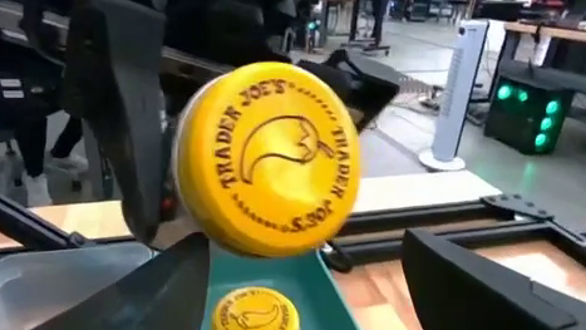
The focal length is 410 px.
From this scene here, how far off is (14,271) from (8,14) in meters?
0.260

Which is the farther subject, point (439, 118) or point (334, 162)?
point (439, 118)

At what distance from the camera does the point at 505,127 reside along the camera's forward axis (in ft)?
10.921

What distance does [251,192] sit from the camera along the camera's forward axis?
0.095 m

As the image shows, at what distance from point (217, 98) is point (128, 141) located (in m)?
0.058

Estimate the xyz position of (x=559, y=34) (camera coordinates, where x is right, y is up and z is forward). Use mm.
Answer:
(1913, 938, 3146)

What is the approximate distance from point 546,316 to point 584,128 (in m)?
4.375

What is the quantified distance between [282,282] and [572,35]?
3426mm

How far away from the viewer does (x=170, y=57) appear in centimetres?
16.9

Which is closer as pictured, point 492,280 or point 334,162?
point 492,280

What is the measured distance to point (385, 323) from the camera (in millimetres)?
371

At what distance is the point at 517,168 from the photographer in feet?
9.256

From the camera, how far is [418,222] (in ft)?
1.681

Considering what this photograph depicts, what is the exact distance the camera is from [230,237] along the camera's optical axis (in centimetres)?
9.3

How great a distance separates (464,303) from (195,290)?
0.056m

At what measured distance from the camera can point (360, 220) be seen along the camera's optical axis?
494mm

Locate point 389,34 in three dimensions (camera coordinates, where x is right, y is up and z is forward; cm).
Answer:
(115.5, 157.3, 514.8)

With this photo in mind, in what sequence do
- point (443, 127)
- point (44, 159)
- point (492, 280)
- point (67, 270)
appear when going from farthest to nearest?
point (443, 127) > point (44, 159) > point (67, 270) > point (492, 280)

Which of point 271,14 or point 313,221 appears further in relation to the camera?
point 271,14

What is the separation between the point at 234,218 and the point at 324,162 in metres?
0.028

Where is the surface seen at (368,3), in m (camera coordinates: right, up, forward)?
(0.890, 1.937, 5.099)

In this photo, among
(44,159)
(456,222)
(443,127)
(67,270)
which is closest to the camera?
(67,270)

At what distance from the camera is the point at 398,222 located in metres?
0.504
